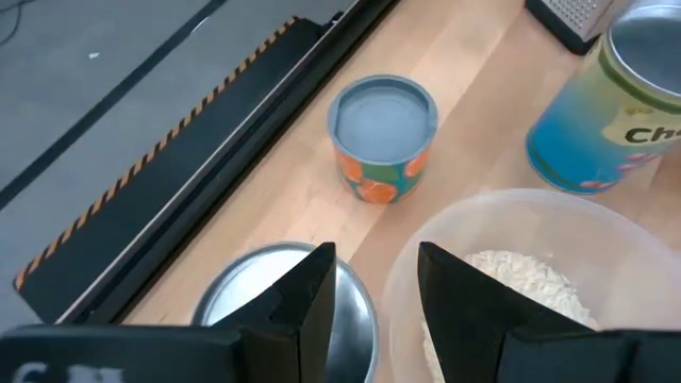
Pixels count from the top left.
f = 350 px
> What's the camera depth reading for the point at <653, 19> (centimetres)? Round it.
It's 17 centimetres away.
> Looking at this photo, is the point at <621, 203> farther from the camera than the point at <138, 143>?
no
> I'd like the distance from the camera to the point at <215, 32>. [centimetres] Round it.
Depth: 165 centimetres.
> Is the point at <426, 275> further away from the camera than the point at <424, 190>?
no
> Checking: how far is the point at <347, 77> from my camera right now (centimetres)? Round it.
Somewhere near 29 centimetres.
> How far is it from the point at <138, 143> over to the point at <653, 19> (centimetres)? Round it.
~160 centimetres
